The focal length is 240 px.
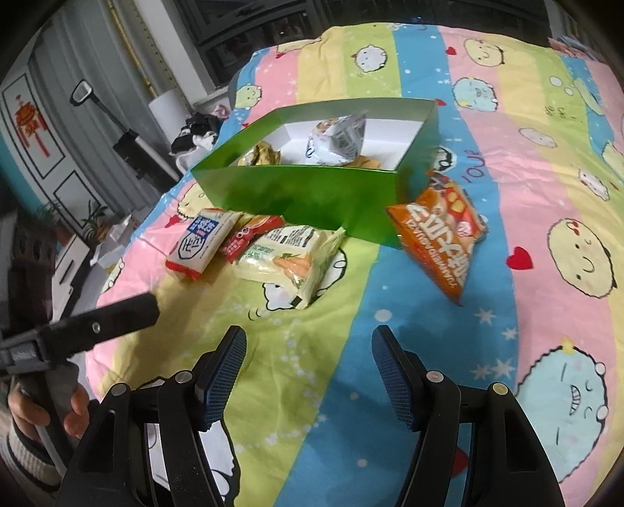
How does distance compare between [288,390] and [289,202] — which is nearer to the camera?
[288,390]

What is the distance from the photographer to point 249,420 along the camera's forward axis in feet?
0.43

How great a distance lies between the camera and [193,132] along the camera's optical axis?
552 millimetres

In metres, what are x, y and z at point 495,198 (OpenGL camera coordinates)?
(0.186, 0.069, -0.181)

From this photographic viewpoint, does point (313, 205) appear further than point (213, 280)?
No

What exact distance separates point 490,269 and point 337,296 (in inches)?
4.86

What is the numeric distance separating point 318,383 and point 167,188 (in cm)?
144.3

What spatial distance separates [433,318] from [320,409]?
9.3 cm

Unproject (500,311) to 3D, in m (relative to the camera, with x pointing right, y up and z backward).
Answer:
(0.131, -0.030, -0.125)

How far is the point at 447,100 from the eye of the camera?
353 millimetres

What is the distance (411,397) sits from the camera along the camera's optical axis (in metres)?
0.07

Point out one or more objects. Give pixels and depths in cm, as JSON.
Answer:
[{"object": "gold packet", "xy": [261, 156], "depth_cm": 28.5}, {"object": "white-and-blue packet", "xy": [199, 246], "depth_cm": 23.1}, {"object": "small red packet", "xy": [250, 238], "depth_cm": 20.8}, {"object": "orange packet", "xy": [441, 234], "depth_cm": 13.0}, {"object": "pale yellow packet", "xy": [293, 261], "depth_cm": 17.9}, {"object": "open green box", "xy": [312, 195], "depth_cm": 19.3}]

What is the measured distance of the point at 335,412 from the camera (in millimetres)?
124

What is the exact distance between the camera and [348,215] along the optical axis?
0.19 metres

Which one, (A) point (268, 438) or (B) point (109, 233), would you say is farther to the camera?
(B) point (109, 233)

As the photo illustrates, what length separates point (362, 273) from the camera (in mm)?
184

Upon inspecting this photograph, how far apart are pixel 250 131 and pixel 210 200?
5.08 inches

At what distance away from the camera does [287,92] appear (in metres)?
0.47
